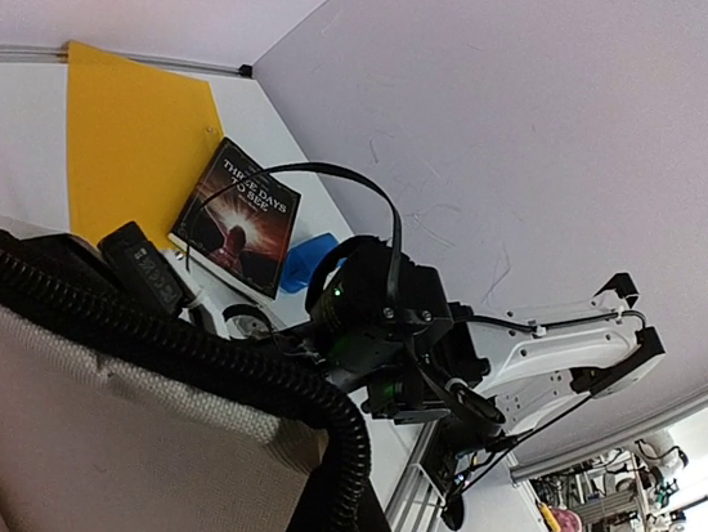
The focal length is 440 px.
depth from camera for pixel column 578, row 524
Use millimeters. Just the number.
1489
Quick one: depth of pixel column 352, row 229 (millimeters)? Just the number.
844
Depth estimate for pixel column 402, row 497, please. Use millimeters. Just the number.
548
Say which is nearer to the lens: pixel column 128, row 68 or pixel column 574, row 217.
pixel column 128, row 68
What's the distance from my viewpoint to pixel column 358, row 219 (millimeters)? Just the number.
836
